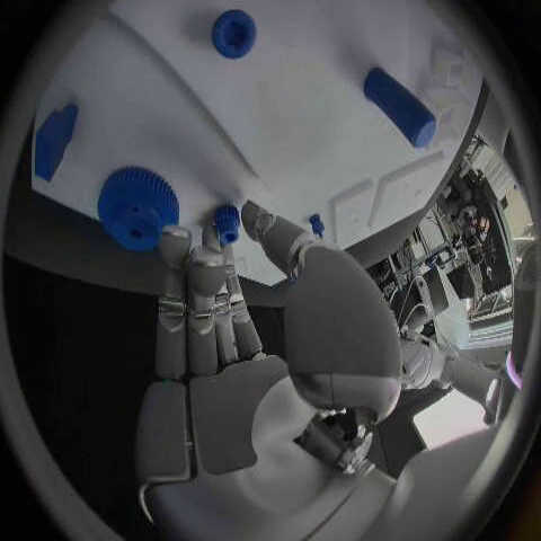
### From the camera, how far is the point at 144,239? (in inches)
That's 3.4 inches.

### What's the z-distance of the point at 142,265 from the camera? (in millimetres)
Estimated at 158 millimetres.

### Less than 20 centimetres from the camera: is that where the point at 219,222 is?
Yes

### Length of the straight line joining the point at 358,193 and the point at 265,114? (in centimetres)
Around 11.9 centimetres, point to point.

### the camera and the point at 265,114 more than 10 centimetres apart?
No

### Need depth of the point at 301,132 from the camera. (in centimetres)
Looks like 7.9 centimetres.

